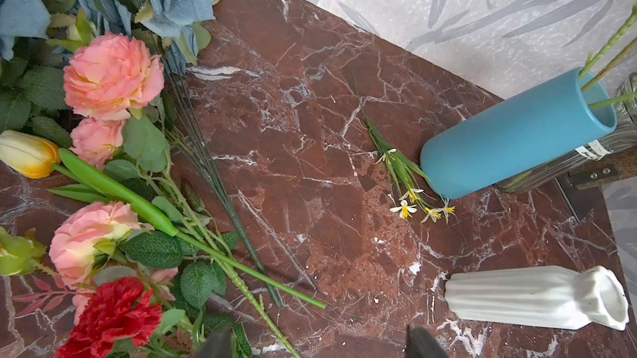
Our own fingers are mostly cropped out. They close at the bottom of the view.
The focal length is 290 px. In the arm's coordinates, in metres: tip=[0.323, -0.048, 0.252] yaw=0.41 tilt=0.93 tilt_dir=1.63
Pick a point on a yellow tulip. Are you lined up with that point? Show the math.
Yellow tulip: at (24, 154)
Going straight down, the gripper lands at: (222, 318)
Offset right in the image ≈ -0.179 m
Offset up in the image ≈ 0.123 m
Image right, in the arm's axes = (cos(yaw), sin(yaw)) = (cos(0.41), sin(0.41)) = (0.917, 0.399)
Image up, in the arm's axes = (-sin(yaw), cos(yaw)) = (-0.399, 0.917)
Move = offset right * image right + offset up * image up = -0.179 * (0.917, 0.399) + 0.123 * (-0.399, 0.917) = (-0.213, 0.041) m
New position = tip + move = (0.323, -0.048) + (-0.213, 0.041) = (0.110, -0.007) m
Distance to move = sqrt((-0.213)^2 + 0.041^2) = 0.217 m
Lined up (within 0.02 m)? 0.217 >= 0.02, so no
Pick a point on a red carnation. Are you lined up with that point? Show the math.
Red carnation: at (105, 327)
Going straight down, the gripper lands at: (222, 318)
Offset right in the image ≈ -0.084 m
Offset up in the image ≈ 0.000 m
Image right, in the arm's axes = (cos(yaw), sin(yaw)) = (cos(0.41), sin(0.41)) = (0.917, 0.399)
Image up, in the arm's axes = (-sin(yaw), cos(yaw)) = (-0.399, 0.917)
Move = offset right * image right + offset up * image up = -0.084 * (0.917, 0.399) + 0.000 * (-0.399, 0.917) = (-0.077, -0.034) m
New position = tip + move = (0.323, -0.048) + (-0.077, -0.034) = (0.246, -0.082) m
Distance to move = sqrt((-0.077)^2 + (-0.034)^2) = 0.084 m
Lined up (within 0.02 m)? 0.084 >= 0.02, so no
